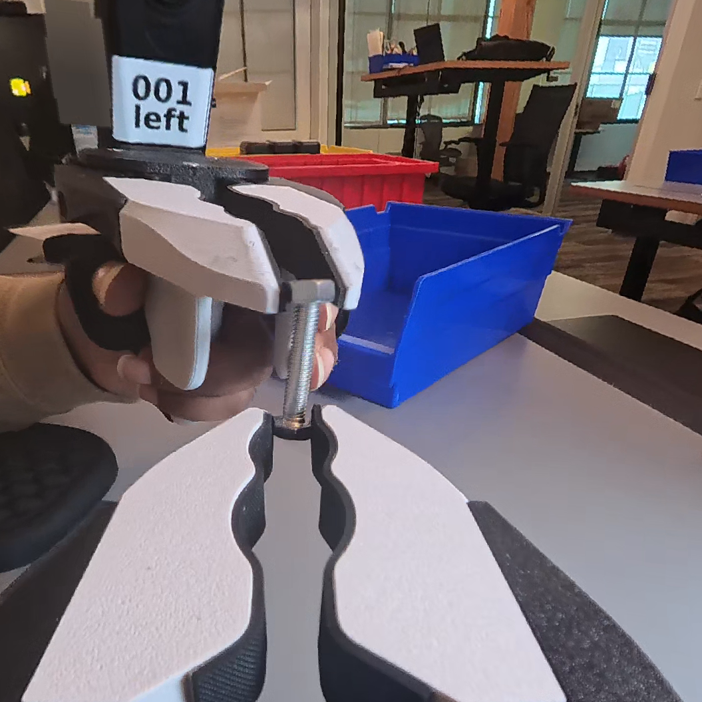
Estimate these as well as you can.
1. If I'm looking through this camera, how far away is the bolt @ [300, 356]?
About 0.120 meters
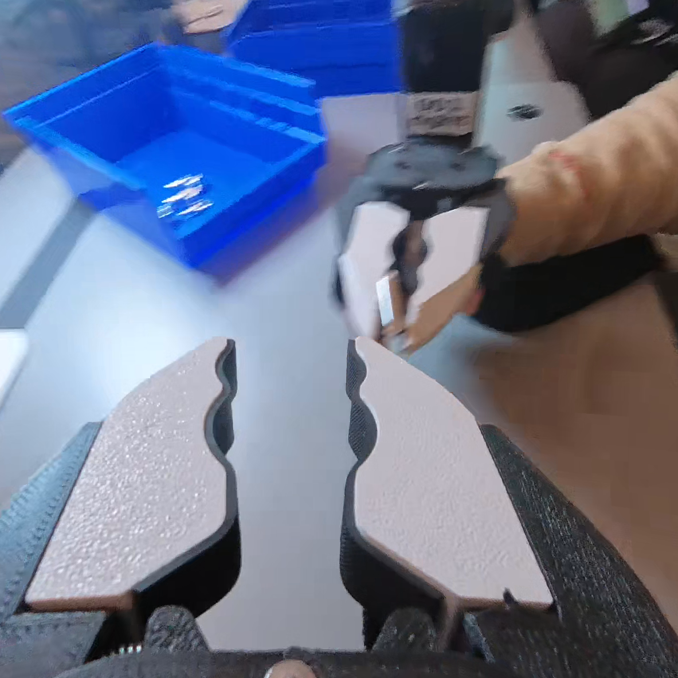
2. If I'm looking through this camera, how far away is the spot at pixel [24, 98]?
About 2.667 meters
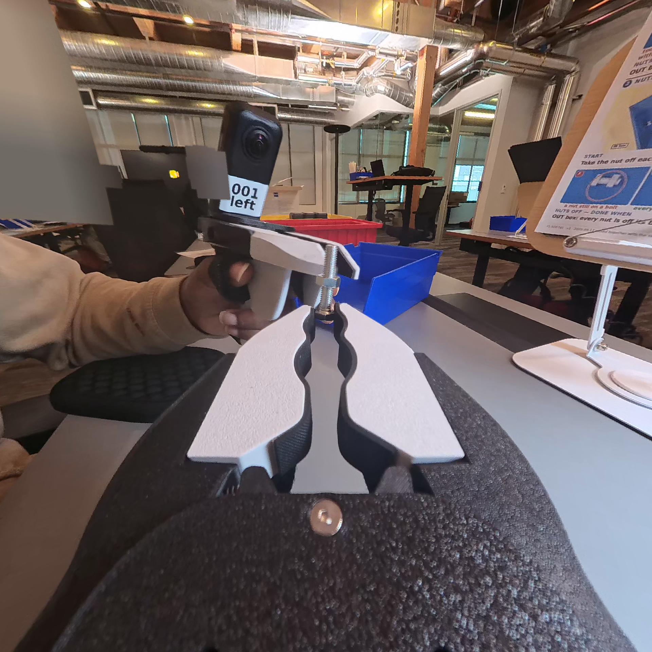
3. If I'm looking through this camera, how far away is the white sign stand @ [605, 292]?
About 0.329 meters
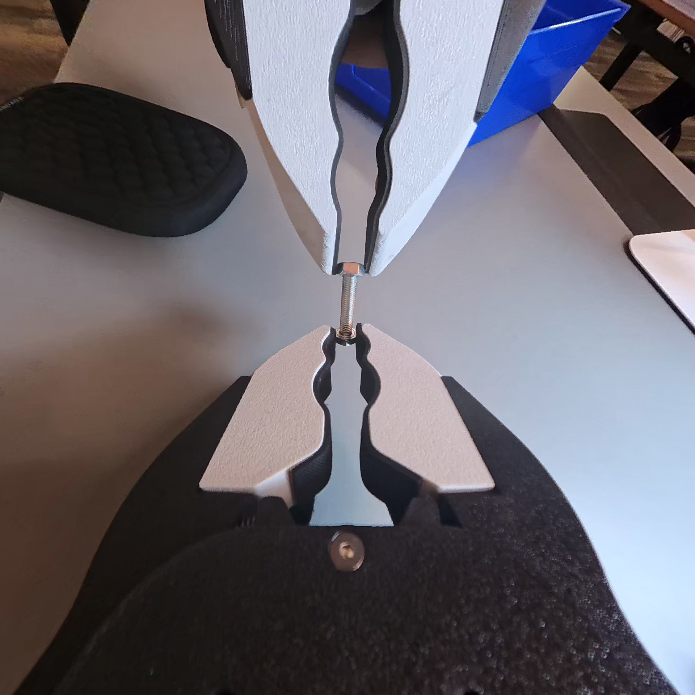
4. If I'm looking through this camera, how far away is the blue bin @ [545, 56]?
About 0.282 meters
